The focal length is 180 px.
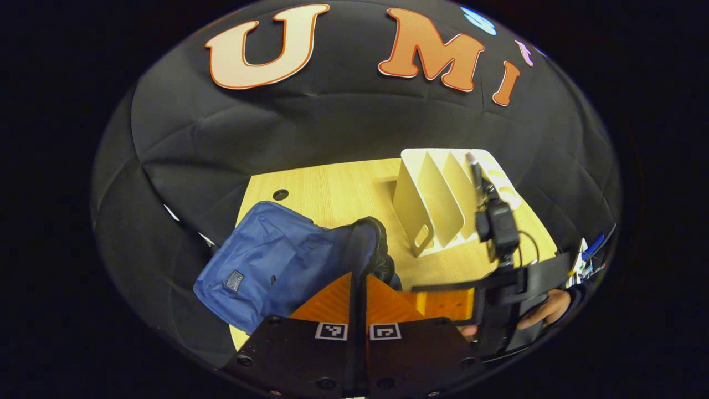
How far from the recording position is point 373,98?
424 mm

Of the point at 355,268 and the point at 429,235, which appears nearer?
the point at 355,268

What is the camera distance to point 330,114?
455 mm

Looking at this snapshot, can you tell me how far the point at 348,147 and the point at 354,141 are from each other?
3.7 centimetres

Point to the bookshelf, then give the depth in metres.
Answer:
[438, 199], 0.417 metres

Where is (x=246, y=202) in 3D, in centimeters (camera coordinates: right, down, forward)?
(-38.0, -0.6, 54.4)

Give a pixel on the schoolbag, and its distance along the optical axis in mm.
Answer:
(266, 266), 290 mm

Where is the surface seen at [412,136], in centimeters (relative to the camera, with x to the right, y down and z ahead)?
(21.5, -28.1, 58.5)

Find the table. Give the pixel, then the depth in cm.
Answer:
(338, 191), 57.7 cm

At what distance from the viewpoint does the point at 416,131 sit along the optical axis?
0.561 m

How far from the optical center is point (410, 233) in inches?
17.47

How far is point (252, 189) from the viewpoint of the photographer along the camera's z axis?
1.917ft

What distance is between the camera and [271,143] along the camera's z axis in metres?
0.500

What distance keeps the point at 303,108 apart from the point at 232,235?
1.366 ft

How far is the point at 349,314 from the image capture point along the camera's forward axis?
8.2 centimetres

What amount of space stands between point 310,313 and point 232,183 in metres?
0.676

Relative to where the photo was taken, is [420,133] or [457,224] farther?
[420,133]

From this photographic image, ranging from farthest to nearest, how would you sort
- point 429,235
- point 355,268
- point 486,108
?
1. point 486,108
2. point 429,235
3. point 355,268

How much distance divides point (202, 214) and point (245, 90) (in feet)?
1.876

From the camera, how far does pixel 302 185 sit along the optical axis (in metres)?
0.595
